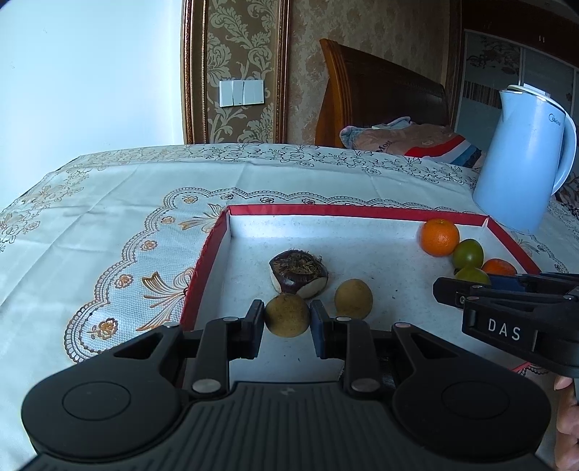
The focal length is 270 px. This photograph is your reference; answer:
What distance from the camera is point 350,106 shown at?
1082mm

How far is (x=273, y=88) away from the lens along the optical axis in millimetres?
887

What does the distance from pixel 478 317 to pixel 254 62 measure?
0.958 metres

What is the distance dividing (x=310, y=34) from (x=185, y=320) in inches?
47.81

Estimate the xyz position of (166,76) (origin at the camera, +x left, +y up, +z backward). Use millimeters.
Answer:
(357, 490, -645)

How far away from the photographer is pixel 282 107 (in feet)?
3.135

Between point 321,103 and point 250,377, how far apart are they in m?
1.246

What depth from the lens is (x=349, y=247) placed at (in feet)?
0.850

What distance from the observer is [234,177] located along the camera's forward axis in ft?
1.305

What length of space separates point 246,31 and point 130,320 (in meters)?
0.922

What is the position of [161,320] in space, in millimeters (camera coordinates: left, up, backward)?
(91, -58, -178)

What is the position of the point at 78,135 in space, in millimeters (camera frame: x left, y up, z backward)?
(625, 317, -590)

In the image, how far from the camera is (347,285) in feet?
0.609

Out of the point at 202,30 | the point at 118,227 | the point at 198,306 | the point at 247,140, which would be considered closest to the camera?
the point at 198,306

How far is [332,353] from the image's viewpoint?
0.100m

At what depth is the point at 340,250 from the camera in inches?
10.02

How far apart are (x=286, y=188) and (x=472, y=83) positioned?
3709 mm

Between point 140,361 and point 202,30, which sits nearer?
point 140,361

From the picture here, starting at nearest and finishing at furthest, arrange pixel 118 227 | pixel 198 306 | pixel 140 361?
pixel 140 361, pixel 198 306, pixel 118 227

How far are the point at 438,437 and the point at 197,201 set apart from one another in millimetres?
343

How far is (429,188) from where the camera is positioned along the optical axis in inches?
16.44

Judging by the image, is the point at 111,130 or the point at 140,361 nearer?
the point at 140,361

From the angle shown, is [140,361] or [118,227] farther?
[118,227]
